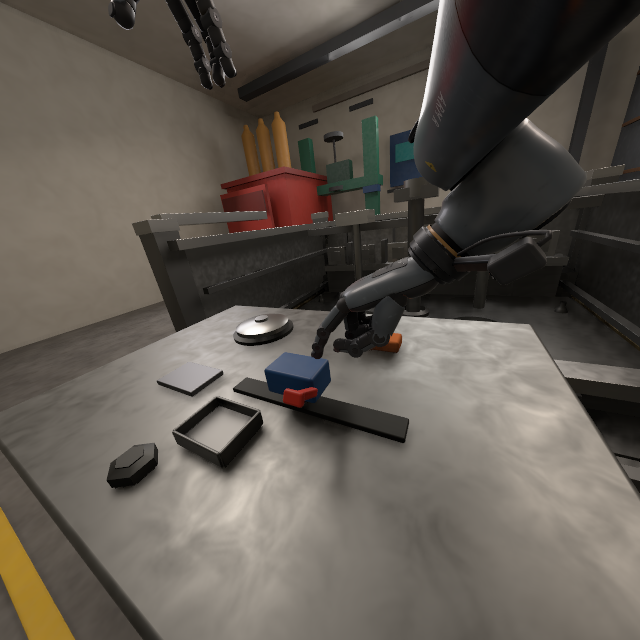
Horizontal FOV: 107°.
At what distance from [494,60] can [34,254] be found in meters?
5.44

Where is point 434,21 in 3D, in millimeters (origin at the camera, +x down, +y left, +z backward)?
(-5368, -2059, -4257)

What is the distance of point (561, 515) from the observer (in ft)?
0.74

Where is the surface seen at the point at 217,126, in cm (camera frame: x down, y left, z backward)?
(-477.6, 253.0, -584.2)

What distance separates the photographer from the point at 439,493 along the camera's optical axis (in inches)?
10.03

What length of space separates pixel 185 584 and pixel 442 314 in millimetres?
2627

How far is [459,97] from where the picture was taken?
0.292 ft

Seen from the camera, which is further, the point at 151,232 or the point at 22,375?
the point at 22,375

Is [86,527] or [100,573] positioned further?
[86,527]

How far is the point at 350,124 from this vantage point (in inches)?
238.45

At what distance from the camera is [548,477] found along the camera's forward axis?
0.841 ft

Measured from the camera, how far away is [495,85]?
0.07 meters

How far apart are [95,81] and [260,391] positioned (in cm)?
635.8

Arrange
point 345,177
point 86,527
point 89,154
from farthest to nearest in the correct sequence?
point 345,177 → point 89,154 → point 86,527

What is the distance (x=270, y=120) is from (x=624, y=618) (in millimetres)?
9223

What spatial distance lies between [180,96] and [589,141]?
8.15m

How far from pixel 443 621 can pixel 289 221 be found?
5.43 meters

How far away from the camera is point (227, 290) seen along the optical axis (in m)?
2.19

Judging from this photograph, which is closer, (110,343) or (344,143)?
(110,343)

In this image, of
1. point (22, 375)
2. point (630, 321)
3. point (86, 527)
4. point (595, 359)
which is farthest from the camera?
point (22, 375)

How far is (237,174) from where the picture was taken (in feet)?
21.26

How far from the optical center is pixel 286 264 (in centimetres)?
268.2

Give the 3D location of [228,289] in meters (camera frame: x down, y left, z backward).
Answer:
(-0.283, 0.849, -2.196)
